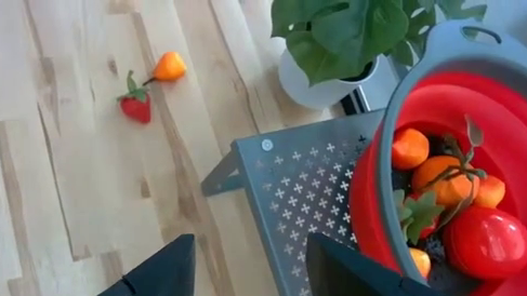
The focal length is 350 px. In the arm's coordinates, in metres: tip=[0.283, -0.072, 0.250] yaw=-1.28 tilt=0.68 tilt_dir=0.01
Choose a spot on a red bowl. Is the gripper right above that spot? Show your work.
Red bowl: at (524, 155)
Spot straight below the gripper: (178, 283)
Offset right in the picture ≈ 0.247 m
Offset up in the picture ≈ 0.092 m
Picture right, in the arm's axes = (cos(yaw), sin(yaw)) = (cos(-1.28), sin(-1.28)) = (0.287, -0.958)
Picture up, in the arm's axes = (-sin(yaw), cos(yaw)) = (0.958, 0.287)
Move = offset right × picture right + offset up × picture up = 0.247 × (0.287, -0.958) + 0.092 × (0.958, 0.287) = (0.159, -0.210) m
New position = tip + move = (0.283, -0.072) + (0.159, -0.210) = (0.442, -0.282) m
Distance to move = √(0.159² + (-0.210)²) = 0.263 m
Lined up (within 0.02 m)? 0.263 ≥ 0.02, so no
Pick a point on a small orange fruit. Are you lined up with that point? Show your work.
Small orange fruit: at (411, 142)
Spot straight below the gripper: (178, 283)
Offset right in the picture ≈ 0.155 m
Offset up in the picture ≈ 0.098 m
Picture right, in the arm's axes = (cos(yaw), sin(yaw)) = (cos(-1.28), sin(-1.28)) = (0.287, -0.958)
Picture up, in the arm's axes = (-sin(yaw), cos(yaw)) = (0.958, 0.287)
Move = offset right × picture right + offset up × picture up = 0.155 × (0.287, -0.958) + 0.098 × (0.958, 0.287) = (0.138, -0.120) m
New position = tip + move = (0.283, -0.072) + (0.138, -0.120) = (0.421, -0.192) m
Distance to move = √(0.138² + (-0.120)²) = 0.183 m
Lined up (within 0.02 m)? 0.183 ≥ 0.02, so no
